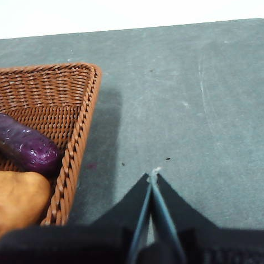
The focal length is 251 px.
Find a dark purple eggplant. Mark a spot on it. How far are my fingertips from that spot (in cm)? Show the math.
Where the fingertips would meet: pixel (154, 178), depth ≈ 13.4 cm
Dark purple eggplant: pixel (22, 144), depth ≈ 24.4 cm
Forward = object depth - fingertip depth = 24.4 - 13.4 = 11.0 cm
Right of the fingertips ≈ -12.7 cm
Down from the fingertips ≈ -1.2 cm
Straight-line distance = √(forward² + right² + down²) = √(11.0² + (-12.7)² + (-1.2)²) = 16.8 cm
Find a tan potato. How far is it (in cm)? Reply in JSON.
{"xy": [2, 203], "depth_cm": 17.9}
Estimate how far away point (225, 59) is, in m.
0.509
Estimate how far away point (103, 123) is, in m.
0.356
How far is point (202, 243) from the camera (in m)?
0.054
